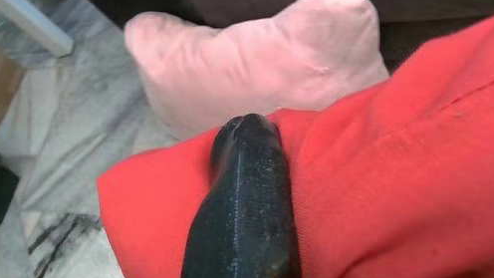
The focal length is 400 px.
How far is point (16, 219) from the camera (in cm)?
92.0
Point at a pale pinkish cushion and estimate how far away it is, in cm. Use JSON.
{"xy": [300, 59], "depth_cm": 53.4}
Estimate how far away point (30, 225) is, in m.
0.898
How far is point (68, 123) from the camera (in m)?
1.020
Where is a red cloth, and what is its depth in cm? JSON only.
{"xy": [430, 176], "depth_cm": 5.5}
